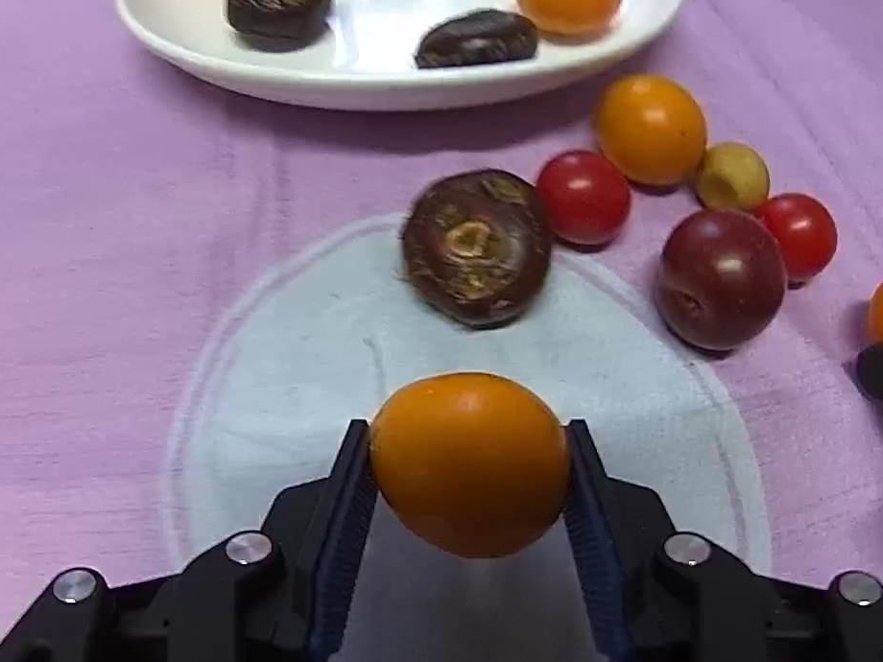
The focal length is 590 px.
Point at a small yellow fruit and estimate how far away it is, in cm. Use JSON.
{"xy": [731, 177], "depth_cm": 17.5}
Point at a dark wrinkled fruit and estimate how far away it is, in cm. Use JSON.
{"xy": [476, 249], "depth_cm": 15.2}
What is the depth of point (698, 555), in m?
0.073
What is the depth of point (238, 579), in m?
0.069
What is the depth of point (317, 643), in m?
0.065
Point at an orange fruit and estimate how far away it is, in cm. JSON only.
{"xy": [468, 462], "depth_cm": 9.9}
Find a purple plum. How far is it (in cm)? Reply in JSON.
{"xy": [721, 280], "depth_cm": 14.3}
